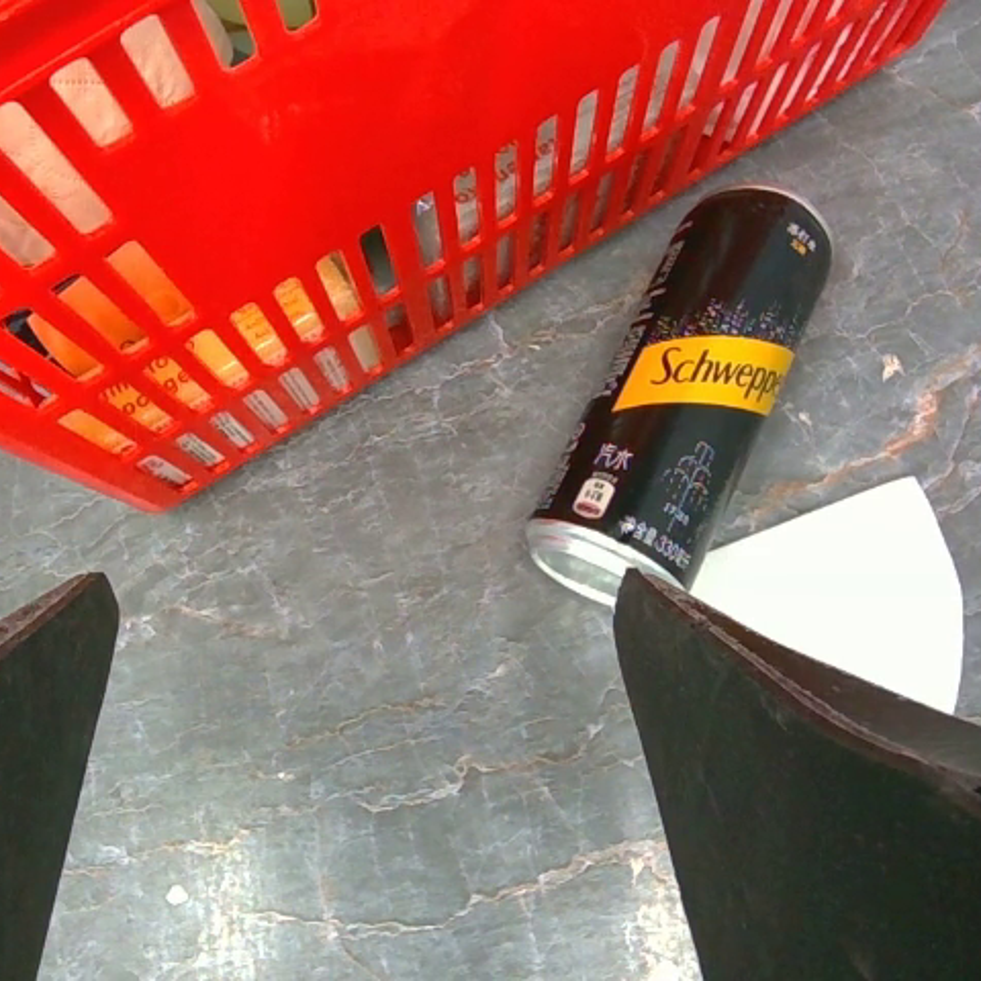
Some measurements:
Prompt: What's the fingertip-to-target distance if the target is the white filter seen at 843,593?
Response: 0.227 meters

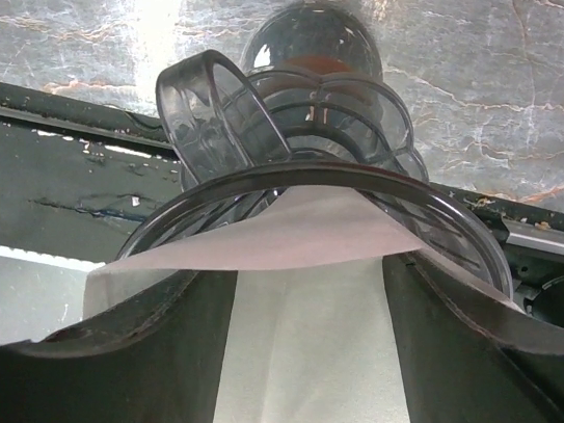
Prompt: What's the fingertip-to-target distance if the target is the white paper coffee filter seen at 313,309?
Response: 0.020 meters

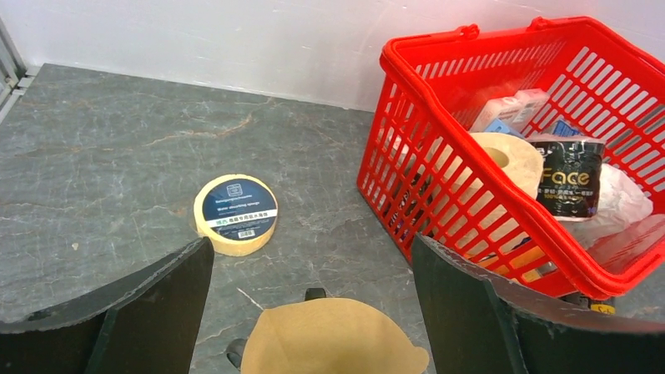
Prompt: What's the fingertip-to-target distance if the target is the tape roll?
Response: 0.327 meters

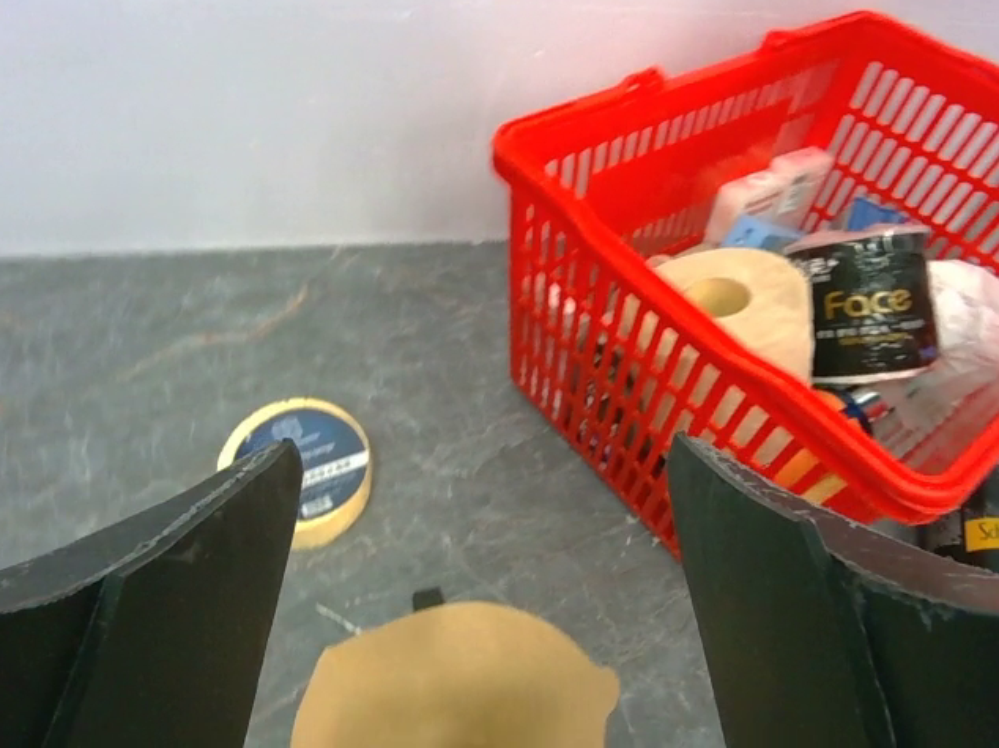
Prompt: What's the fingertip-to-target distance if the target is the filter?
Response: 0.179 meters

